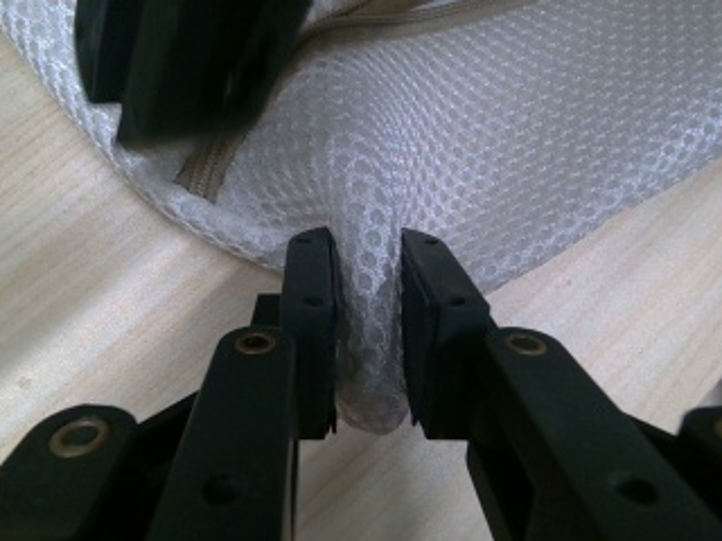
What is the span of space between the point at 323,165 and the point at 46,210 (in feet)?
0.22

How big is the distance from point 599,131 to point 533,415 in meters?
0.09

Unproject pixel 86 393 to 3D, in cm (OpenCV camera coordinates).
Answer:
(-6.0, 2.7, 10.3)

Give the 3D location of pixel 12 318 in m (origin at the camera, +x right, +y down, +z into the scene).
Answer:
(-0.077, 0.011, 0.103)

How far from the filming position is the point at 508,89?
4.63 inches

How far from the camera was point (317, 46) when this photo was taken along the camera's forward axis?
10.9 cm

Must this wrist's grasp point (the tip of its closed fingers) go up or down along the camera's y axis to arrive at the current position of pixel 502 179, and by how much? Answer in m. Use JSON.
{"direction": "up", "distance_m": 0.022}

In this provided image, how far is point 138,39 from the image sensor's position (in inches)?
2.73

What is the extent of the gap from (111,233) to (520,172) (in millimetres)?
94

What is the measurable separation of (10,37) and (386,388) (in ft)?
0.37

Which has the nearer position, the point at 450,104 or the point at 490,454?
the point at 490,454

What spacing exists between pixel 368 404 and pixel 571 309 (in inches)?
2.80

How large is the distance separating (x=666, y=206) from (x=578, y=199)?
0.148 ft

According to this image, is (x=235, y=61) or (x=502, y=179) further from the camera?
(x=502, y=179)

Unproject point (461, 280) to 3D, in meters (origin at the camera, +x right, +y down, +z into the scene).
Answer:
(0.014, 0.001, 0.070)

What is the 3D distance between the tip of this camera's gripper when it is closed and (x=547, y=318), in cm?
4.6

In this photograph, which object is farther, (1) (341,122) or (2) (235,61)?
(1) (341,122)

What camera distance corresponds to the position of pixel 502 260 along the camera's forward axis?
0.341ft

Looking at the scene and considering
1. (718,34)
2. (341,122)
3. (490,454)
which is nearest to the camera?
(490,454)

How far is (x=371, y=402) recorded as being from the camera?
0.258 feet

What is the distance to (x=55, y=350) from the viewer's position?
4.06 inches

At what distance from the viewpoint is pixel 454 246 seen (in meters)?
0.11

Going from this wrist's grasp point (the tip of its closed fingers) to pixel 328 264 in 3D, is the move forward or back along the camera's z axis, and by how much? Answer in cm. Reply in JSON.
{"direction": "back", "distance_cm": 3.6}

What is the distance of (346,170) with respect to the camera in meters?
0.09

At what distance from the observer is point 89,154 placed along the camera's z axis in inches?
4.41

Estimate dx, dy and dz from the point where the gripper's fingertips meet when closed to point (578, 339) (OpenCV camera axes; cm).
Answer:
(5.1, 1.5, 1.3)

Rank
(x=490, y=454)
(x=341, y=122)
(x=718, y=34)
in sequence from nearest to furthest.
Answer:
1. (x=490, y=454)
2. (x=341, y=122)
3. (x=718, y=34)
